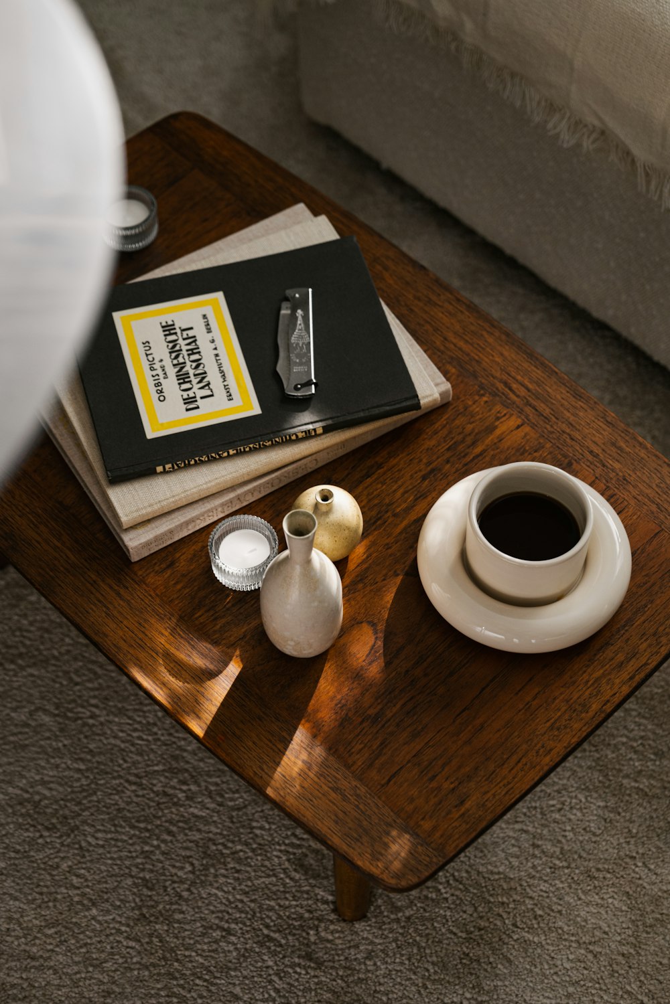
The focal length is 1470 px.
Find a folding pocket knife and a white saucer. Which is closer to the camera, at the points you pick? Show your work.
Folding pocket knife: at (297, 345), depth: about 118.6 cm
White saucer: at (507, 616), depth: about 104.4 cm
Comparison: 104.4 < 118.6
Answer: white saucer
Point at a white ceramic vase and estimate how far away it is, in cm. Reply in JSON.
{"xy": [301, 592], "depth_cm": 101.1}
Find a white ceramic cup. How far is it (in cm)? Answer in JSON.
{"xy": [523, 570], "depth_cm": 100.4}
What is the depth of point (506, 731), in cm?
103.9
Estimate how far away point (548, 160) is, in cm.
157.1
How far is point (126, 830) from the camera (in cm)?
135.6
